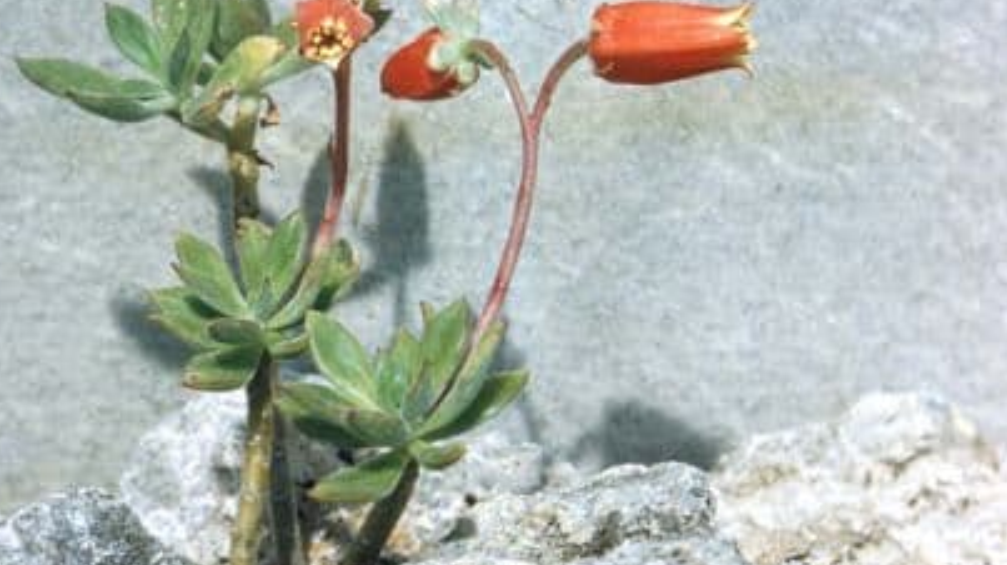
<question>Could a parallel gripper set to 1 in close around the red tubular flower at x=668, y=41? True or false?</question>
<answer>true</answer>
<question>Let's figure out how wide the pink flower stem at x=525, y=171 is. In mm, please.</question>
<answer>3 mm</answer>
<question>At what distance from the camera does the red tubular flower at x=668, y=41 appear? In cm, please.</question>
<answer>It's 45.3 cm away.</answer>
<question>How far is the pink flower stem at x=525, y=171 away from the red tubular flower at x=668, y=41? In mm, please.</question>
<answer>Just about 35 mm.</answer>
